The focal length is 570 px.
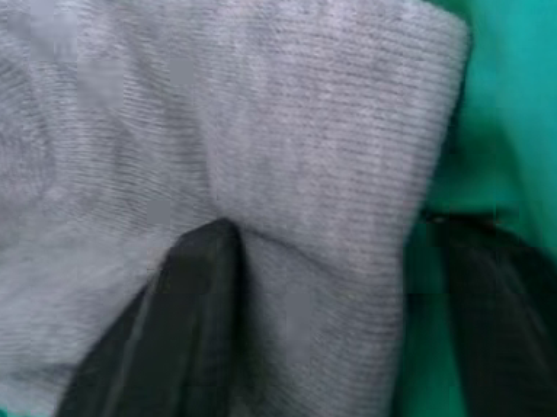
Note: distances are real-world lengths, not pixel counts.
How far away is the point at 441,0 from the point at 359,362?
5.3 centimetres

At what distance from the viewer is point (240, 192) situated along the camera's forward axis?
89mm

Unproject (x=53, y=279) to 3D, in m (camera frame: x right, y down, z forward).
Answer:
(-0.037, 0.011, 0.095)

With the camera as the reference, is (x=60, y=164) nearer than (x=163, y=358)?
No

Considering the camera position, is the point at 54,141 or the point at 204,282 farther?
the point at 54,141

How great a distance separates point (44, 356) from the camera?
8.8cm

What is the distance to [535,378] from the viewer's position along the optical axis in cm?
6.4

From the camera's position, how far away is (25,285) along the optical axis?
0.09 meters

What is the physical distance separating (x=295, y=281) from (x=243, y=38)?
0.04 m

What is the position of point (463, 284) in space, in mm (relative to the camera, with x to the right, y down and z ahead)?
(26, 11, 80)

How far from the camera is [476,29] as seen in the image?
0.07 meters

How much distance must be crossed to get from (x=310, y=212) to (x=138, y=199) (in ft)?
0.12

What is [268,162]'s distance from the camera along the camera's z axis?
8.4 centimetres

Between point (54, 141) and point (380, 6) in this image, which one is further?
point (54, 141)

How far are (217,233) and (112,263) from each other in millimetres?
23

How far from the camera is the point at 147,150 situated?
0.323ft

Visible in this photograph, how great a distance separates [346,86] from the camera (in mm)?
75

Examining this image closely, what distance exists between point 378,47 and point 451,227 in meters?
0.03

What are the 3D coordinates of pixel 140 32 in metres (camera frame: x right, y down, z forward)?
(-0.023, -0.029, 0.094)

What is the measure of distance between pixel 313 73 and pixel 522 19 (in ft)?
0.09

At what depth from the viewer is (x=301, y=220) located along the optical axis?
8.2 cm
